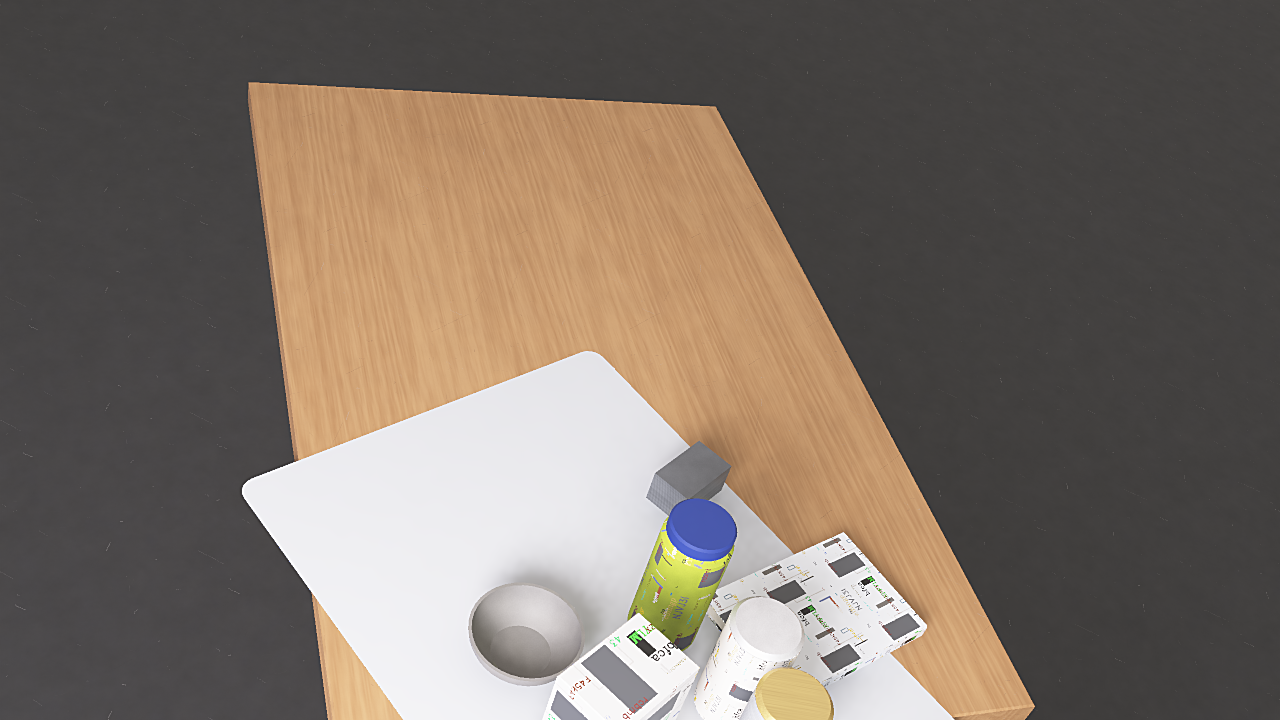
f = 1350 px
- I'd like to know the distance between the bowl at <525, 633> and the can at <747, 655>. Use m. Format: JSON
- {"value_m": 0.21}
- Give me the depth of the surface at <820, 651>. Use m. Format: JSON
- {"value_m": 1.26}
- Find the depth of the block at <688, 478>. Use m. Format: JSON
- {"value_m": 1.35}
